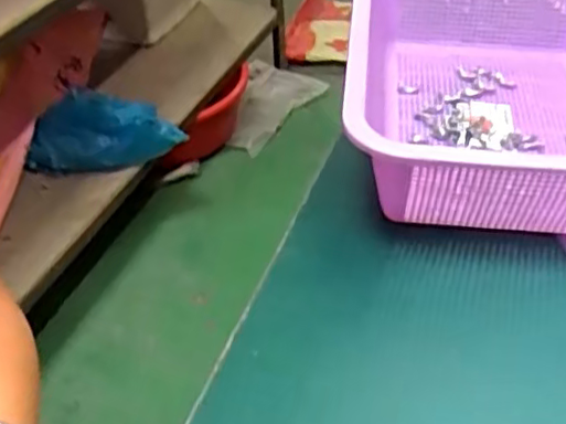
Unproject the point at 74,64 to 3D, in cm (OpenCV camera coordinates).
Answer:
(-45.0, -31.8, 154.7)

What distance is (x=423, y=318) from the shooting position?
1.303ft

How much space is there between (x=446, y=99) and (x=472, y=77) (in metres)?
0.041

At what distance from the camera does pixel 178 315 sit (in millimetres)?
1330

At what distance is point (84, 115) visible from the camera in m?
1.305

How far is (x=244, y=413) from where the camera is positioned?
34.8cm

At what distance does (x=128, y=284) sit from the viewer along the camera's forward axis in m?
1.410

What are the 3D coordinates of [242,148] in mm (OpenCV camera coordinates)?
(-96, -149, 1666)

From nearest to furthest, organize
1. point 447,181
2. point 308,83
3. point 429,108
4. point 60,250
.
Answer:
point 447,181, point 429,108, point 60,250, point 308,83

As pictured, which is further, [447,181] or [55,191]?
[55,191]

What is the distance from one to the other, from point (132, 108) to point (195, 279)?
0.364 m

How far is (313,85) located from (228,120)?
0.307 metres

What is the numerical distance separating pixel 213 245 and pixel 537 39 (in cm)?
96.8

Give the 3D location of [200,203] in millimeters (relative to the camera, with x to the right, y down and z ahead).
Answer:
(-186, -18, 1589)

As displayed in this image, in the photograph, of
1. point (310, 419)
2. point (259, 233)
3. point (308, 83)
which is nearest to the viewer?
point (310, 419)

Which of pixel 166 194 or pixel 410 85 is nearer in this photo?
pixel 410 85

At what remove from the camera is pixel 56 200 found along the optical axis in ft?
4.320

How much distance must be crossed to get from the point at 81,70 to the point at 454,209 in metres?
1.264

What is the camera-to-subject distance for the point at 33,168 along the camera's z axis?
1332 mm

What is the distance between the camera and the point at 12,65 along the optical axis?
54.19 inches

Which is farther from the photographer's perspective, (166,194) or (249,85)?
(249,85)

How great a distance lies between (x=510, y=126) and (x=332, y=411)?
0.878 ft

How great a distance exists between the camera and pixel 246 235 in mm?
1483
